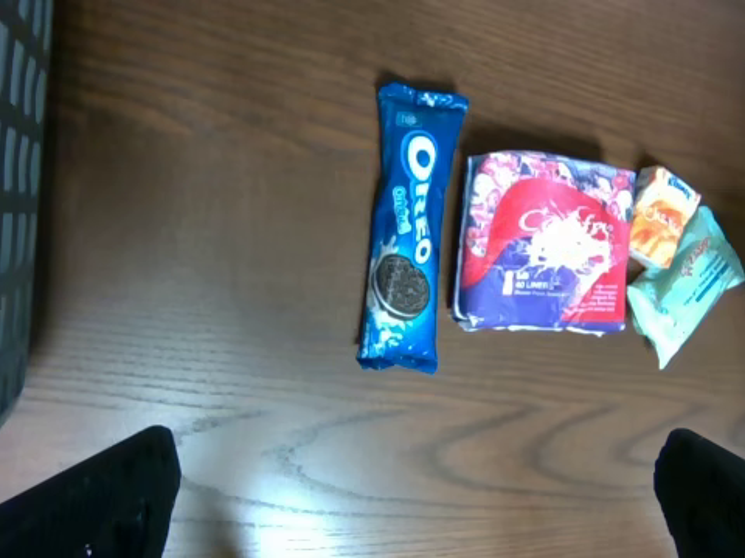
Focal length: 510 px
Q1. Estimate the left/right move needed to align the gripper with the green packet near (674, 295). Tell me briefly.
A1. Looks like 21.5 centimeters to the right.

Q2. Tell me the distance between the camera and the green packet near (674, 295). Tell me briefly.
A2. Depth: 41.6 centimeters.

